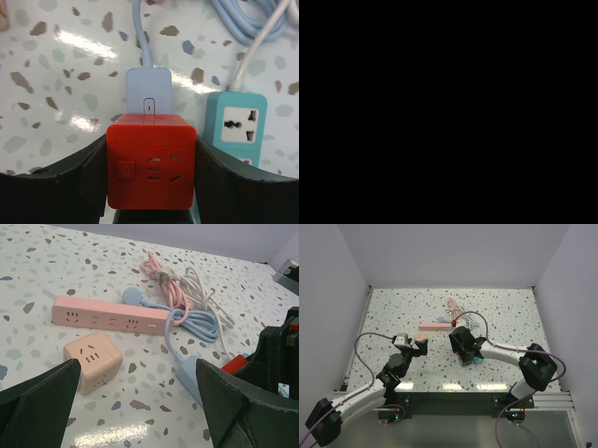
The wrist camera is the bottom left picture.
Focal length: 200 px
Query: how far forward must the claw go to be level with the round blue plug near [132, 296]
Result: Approximately 21.9 cm.
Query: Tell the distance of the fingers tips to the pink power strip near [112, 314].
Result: Approximately 18.4 cm.
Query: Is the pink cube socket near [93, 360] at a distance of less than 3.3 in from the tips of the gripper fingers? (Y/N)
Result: N.
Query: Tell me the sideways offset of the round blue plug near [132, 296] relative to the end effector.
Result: Left by 2.0 cm.
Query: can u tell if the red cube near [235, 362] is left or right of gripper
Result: Right.
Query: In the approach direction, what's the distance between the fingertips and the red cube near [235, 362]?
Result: Approximately 6.7 cm.
